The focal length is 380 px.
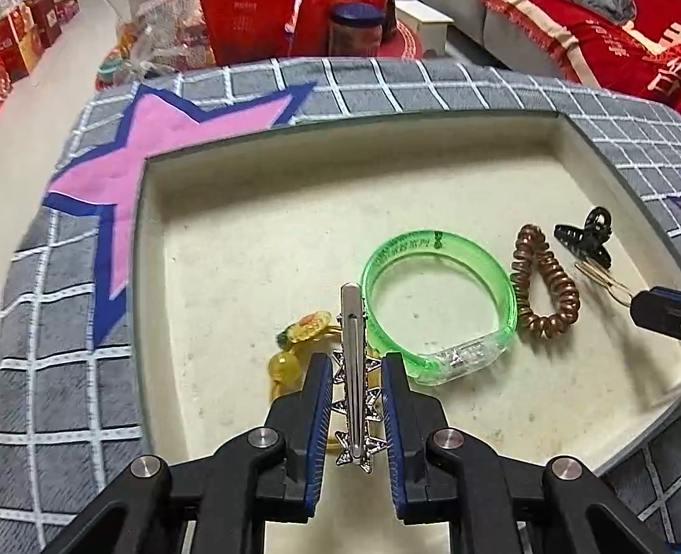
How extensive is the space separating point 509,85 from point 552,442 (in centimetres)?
32.2

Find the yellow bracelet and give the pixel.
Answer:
[291, 345]

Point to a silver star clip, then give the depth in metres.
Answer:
(352,339), 0.137 metres

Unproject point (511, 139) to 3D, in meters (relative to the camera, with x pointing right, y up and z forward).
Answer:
(0.122, 0.098, 0.243)

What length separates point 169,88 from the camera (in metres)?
0.273

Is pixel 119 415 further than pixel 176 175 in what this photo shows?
No

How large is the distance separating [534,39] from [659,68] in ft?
1.472

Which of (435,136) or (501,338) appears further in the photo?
(435,136)

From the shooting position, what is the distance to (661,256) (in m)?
0.184

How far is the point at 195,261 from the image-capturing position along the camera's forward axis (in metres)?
0.188

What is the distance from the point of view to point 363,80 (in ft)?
0.971

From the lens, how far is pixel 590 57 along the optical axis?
2.642ft

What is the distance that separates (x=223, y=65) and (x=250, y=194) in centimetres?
50.0

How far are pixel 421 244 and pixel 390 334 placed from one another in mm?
50

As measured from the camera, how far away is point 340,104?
0.278 metres

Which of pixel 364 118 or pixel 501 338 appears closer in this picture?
pixel 501 338

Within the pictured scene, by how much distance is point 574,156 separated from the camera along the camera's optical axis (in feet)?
0.792

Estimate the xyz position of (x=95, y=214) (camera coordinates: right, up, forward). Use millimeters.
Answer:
(-153, 37, 203)

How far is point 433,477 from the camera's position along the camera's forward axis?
72 millimetres
